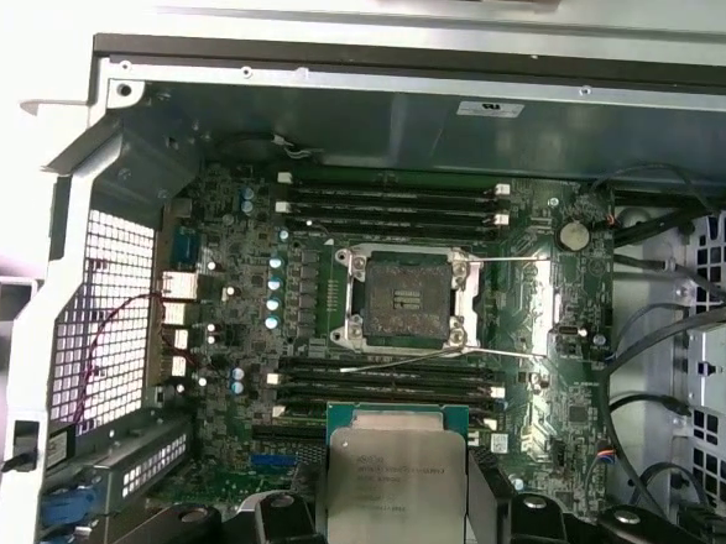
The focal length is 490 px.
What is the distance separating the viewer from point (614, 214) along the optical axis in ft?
1.125

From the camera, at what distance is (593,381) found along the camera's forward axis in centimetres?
33.7

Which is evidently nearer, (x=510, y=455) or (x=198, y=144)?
(x=198, y=144)

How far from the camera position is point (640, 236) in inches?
13.76

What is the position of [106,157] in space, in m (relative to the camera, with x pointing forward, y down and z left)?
(0.213, -0.050, 0.112)

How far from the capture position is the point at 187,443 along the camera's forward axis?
329mm

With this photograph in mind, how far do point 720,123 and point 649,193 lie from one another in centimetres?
15.5

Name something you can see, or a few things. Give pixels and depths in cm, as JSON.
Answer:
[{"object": "cpu", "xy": [395, 487], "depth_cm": 15.1}]

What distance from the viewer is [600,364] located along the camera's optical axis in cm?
33.7

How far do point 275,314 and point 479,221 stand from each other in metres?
0.155

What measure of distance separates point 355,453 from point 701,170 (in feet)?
0.942

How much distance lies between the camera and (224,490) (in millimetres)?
291

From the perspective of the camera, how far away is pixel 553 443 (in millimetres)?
334

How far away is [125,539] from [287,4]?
0.386 metres

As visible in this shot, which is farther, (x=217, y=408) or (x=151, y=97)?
(x=217, y=408)

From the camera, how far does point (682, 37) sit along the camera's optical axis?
373mm

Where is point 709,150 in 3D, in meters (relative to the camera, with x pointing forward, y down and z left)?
(0.261, -0.066, -0.187)
